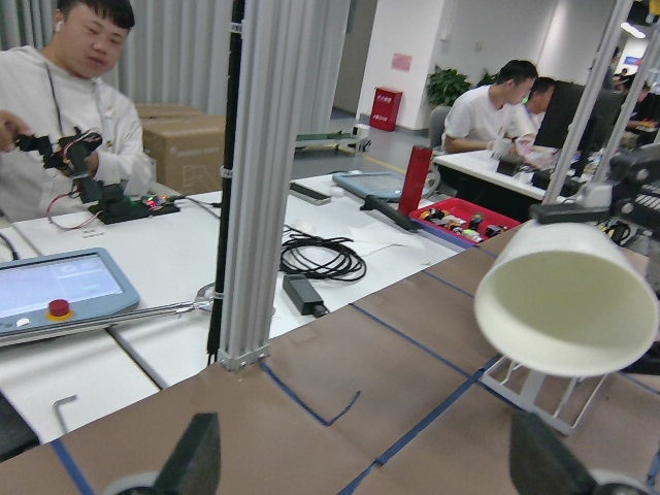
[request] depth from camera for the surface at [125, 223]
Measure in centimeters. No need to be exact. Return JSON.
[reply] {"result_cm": 113}
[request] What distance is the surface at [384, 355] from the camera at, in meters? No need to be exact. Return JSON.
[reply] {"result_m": 0.72}
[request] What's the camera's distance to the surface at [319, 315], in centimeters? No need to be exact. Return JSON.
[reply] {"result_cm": 90}
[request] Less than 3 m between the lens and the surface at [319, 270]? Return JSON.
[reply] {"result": true}
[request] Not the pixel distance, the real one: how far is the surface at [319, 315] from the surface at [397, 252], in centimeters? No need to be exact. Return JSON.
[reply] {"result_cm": 42}
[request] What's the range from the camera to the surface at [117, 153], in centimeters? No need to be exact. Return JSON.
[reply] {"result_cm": 146}
